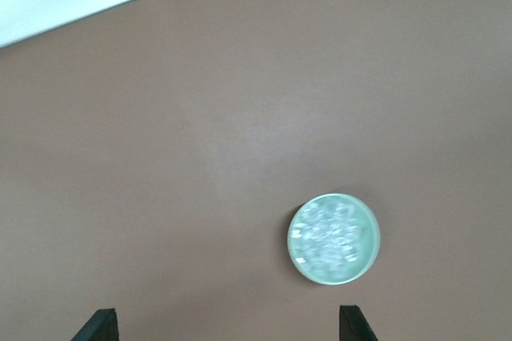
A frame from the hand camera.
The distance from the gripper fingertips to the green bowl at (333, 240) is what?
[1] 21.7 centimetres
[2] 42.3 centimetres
2
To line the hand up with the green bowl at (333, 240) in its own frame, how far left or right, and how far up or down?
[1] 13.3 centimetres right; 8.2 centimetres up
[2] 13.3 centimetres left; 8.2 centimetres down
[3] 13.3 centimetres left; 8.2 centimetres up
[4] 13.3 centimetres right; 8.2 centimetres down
4
